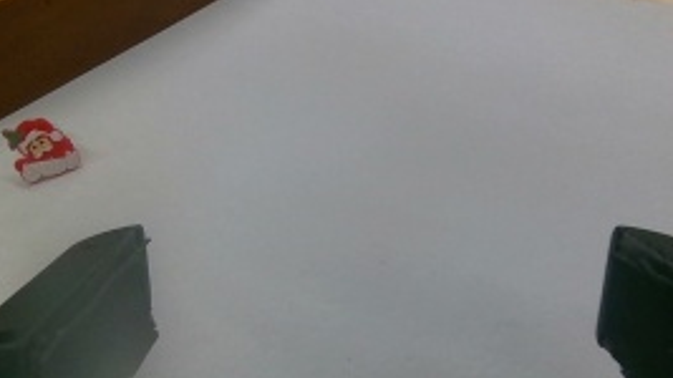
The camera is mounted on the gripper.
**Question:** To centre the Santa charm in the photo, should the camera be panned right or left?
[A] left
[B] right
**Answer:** [A]

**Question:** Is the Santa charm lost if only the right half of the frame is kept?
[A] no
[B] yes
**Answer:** [B]

